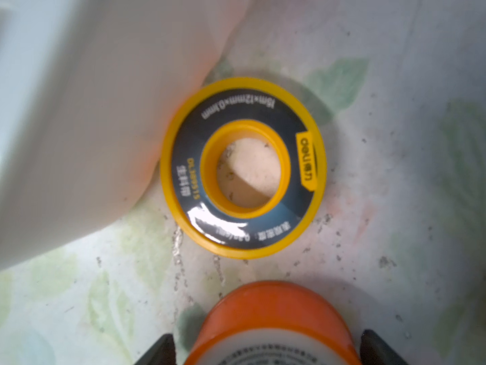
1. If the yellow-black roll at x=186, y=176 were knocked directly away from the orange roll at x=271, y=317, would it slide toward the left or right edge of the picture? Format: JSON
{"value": "left"}
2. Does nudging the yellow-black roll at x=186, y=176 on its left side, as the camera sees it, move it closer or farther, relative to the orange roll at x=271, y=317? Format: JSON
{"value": "closer"}
